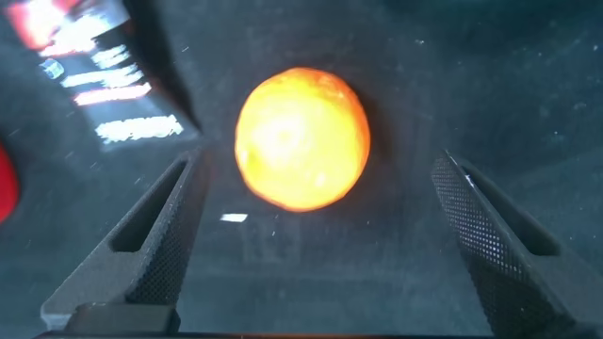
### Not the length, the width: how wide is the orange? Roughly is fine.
0.07 metres

